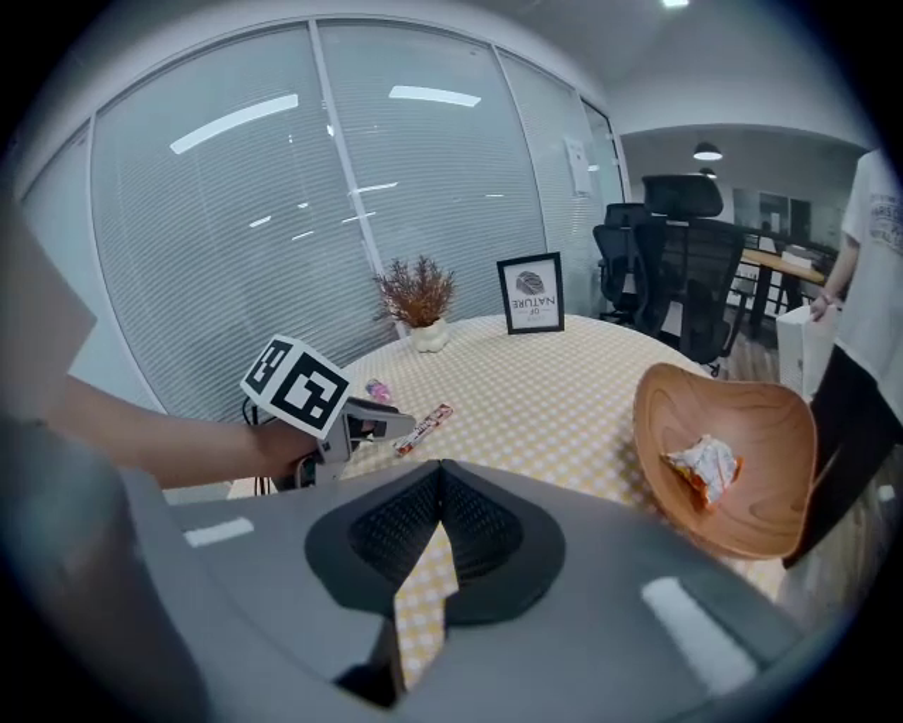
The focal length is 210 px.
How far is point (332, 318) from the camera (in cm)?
75.9
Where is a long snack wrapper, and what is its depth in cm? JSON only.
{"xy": [402, 445], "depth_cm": 32.0}
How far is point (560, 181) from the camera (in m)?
1.145
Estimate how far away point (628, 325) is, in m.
1.476
